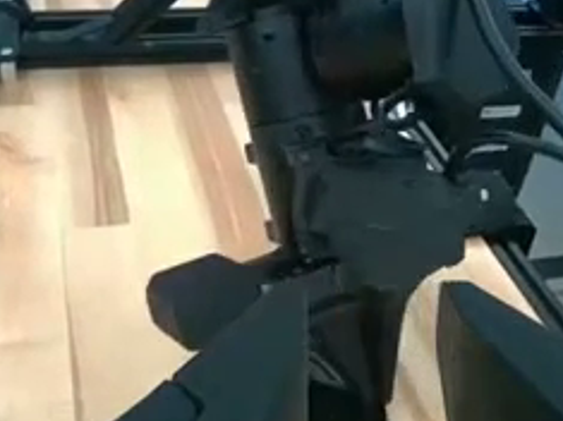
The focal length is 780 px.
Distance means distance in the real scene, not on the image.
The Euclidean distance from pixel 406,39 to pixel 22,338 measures 265 millimetres.
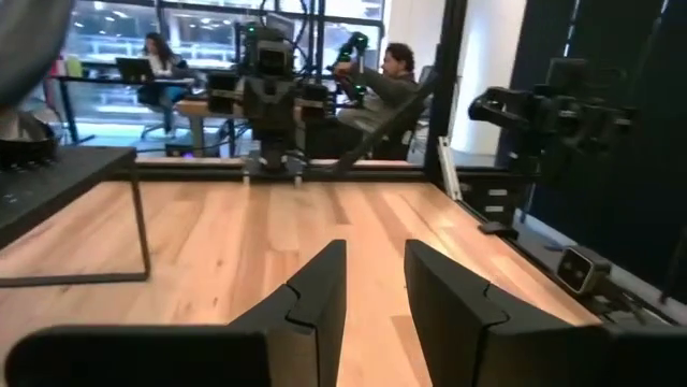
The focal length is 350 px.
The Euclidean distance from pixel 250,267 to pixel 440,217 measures 346 millimetres.
